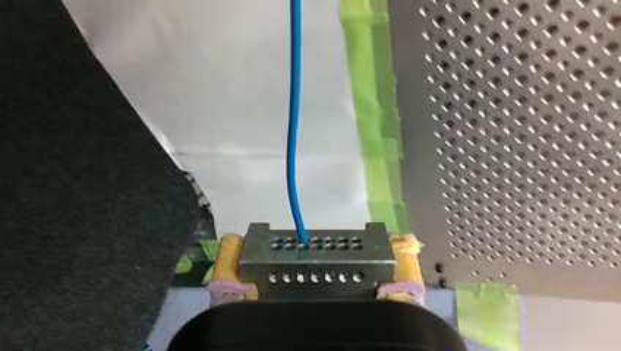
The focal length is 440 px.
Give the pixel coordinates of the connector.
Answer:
(315, 272)

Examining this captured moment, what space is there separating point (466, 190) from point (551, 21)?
0.181 m

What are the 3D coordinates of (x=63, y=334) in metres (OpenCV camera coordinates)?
(-0.255, 0.150, 0.453)

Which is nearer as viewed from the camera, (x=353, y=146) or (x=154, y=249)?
(x=353, y=146)

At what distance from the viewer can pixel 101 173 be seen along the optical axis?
547 millimetres

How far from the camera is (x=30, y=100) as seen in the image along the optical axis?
1.574 feet

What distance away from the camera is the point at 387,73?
1.303 ft

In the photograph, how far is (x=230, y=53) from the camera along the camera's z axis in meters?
0.446

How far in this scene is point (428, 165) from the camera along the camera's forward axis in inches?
17.77

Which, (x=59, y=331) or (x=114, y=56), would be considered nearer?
(x=59, y=331)

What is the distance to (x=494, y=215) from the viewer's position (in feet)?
1.530

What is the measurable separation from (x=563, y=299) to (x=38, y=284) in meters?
0.576

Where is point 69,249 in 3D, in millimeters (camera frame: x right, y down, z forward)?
(-262, 66, 477)

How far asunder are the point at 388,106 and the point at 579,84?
0.507ft

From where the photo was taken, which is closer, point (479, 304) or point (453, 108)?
point (453, 108)

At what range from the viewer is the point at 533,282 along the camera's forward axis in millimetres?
517

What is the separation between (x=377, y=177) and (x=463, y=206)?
0.097m

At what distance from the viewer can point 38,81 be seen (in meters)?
0.485
